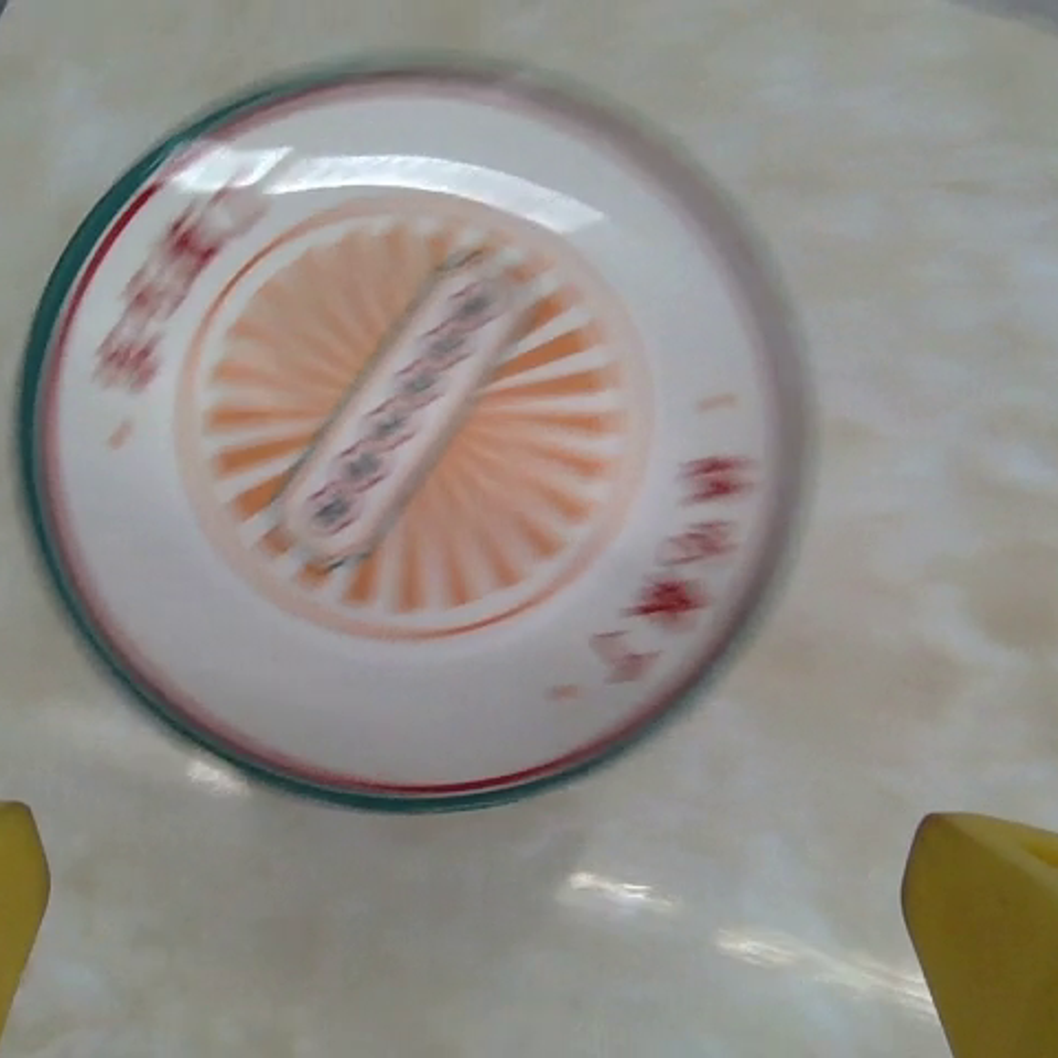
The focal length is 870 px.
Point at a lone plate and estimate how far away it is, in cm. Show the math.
Location: (417, 430)
Edge pixels: (23, 436), (801, 436)
Apparent span = 801 − 23 = 778 px
True span ≈ 20.5 cm
Depth = focal length × true span ÷ apparent span = 870 × 20.5 ÷ 778 = 22.9 cm
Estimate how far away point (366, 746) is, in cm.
21.5
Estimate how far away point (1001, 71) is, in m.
0.289
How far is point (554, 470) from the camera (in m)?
0.250
